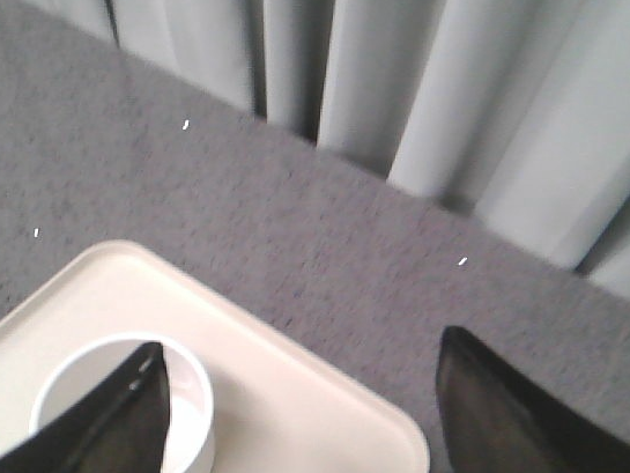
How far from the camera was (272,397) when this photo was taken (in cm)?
41.1

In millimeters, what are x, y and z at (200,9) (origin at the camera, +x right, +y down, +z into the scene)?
(-109, -217, 539)

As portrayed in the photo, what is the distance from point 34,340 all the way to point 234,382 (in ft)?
0.502

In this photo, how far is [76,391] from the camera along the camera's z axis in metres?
0.334

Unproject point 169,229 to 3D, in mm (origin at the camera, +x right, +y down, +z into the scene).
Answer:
(-128, -6, 496)

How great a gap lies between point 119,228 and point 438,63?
29.8 cm

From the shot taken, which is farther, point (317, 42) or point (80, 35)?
point (80, 35)

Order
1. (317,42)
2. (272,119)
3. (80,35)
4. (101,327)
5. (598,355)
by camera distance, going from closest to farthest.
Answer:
1. (101,327)
2. (598,355)
3. (317,42)
4. (272,119)
5. (80,35)

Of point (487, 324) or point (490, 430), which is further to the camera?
point (487, 324)

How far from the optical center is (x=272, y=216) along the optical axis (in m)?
0.516

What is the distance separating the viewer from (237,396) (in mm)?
410

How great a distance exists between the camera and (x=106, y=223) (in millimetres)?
495

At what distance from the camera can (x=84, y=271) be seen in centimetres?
45.9

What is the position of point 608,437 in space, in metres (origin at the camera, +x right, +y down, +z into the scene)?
(0.038, 0.026, 0.076)

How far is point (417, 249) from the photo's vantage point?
51.0cm

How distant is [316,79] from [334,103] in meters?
0.045

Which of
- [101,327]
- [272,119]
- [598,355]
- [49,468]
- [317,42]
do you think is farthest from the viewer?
[272,119]

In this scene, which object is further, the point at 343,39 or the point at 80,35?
the point at 80,35

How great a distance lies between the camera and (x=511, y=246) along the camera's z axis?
523 mm

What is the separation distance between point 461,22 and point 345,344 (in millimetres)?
251

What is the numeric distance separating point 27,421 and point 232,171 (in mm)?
272

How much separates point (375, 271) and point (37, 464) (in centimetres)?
42.9

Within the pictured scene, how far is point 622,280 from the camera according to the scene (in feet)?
1.615
